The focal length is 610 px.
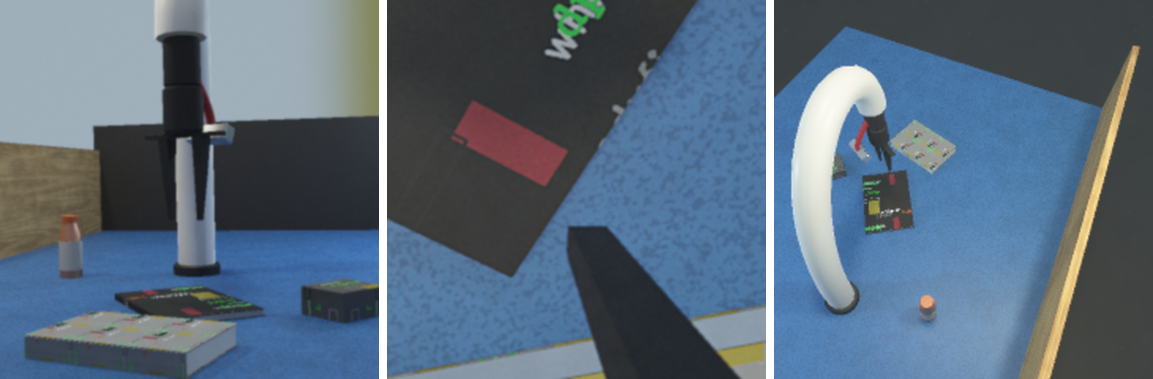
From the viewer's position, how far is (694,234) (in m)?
0.274

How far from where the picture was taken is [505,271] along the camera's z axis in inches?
9.97

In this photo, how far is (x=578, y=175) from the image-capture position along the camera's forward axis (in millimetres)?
242

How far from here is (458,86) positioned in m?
0.220

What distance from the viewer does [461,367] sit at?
278mm
